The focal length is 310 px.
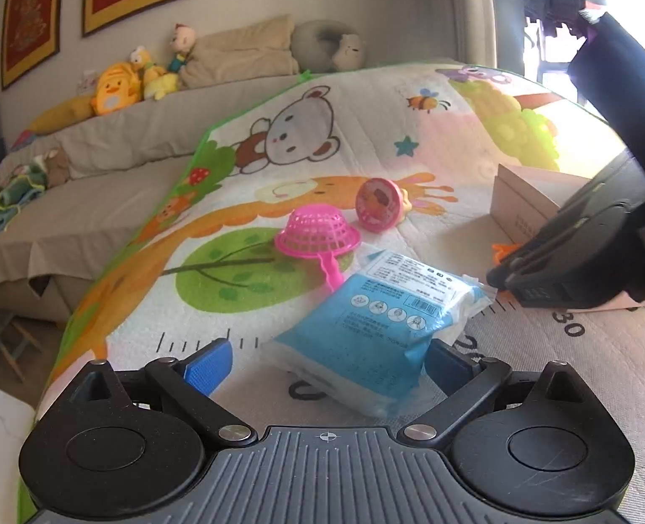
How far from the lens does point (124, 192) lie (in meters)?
0.80

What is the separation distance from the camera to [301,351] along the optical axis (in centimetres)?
15.0

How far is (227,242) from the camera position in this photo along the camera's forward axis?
323mm

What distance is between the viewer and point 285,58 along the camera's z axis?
3.451 ft

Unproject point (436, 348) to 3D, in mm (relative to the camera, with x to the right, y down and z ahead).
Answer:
(48, 36, 123)

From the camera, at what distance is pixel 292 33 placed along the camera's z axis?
1.05 meters

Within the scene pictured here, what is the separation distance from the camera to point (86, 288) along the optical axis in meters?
0.75

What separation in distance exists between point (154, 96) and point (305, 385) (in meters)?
1.37

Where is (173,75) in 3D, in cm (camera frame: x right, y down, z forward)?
(-63.7, -79.2, 105.5)

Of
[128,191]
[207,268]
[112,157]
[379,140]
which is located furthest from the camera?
[112,157]

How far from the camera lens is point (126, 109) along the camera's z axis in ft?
3.52

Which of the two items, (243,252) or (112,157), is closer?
(243,252)

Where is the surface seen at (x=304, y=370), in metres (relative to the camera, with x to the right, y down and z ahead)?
(-0.009, 0.054, 0.151)

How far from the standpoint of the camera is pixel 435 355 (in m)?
0.12

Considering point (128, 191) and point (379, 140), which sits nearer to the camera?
point (379, 140)

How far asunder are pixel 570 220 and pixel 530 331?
103 mm

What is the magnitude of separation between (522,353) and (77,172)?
5.661ft

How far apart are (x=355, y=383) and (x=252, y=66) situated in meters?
1.25

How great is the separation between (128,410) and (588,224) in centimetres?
17.6

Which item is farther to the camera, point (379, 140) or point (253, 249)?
point (379, 140)

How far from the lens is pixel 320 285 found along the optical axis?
25.1cm

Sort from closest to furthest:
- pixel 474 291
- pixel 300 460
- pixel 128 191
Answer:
pixel 300 460 < pixel 474 291 < pixel 128 191

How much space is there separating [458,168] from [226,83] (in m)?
0.98
